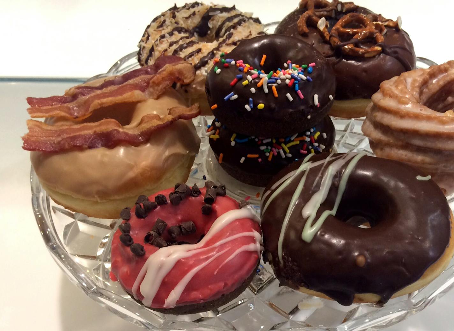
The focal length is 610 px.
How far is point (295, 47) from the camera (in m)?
0.36
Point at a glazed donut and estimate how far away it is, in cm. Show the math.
Pixel: (112, 146)
Edges: (32, 163), (194, 128)
Size in the image = √((194 - 32)² + (163 - 128)²) = 166 px
True size ≈ 9.8 cm
Distance from the camera = focal length × true size / size in the image = 610 × 9.8 / 166 = 36.0 cm
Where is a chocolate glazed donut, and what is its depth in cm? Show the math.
Pixel: (274, 106)
Edges: (208, 98), (334, 80)
Size in the image = √((334 - 208)² + (98 - 80)²) = 127 px
True size ≈ 7.4 cm
Distance from the camera = focal length × true size / size in the image = 610 × 7.4 / 127 = 35.5 cm
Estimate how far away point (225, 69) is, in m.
0.35
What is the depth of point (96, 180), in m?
0.35
